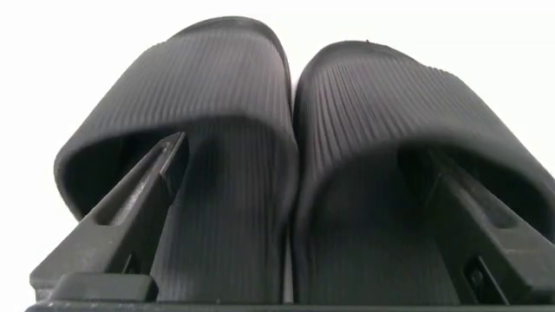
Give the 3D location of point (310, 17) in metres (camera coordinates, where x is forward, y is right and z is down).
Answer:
(0.256, 0.033, -0.124)

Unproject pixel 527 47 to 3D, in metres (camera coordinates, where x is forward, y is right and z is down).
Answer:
(0.243, 0.222, -0.093)

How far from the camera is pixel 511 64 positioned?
23.7 cm

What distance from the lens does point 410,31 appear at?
251 millimetres

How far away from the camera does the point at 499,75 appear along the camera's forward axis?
9.16 inches

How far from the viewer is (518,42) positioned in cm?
24.4

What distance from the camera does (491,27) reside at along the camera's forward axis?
24.7 cm

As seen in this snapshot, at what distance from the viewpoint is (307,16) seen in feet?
0.84

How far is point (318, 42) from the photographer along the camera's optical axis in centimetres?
24.5

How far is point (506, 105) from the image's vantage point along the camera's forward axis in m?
0.22

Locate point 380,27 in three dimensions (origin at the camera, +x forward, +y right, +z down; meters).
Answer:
(0.253, 0.096, -0.115)

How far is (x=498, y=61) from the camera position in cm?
23.8
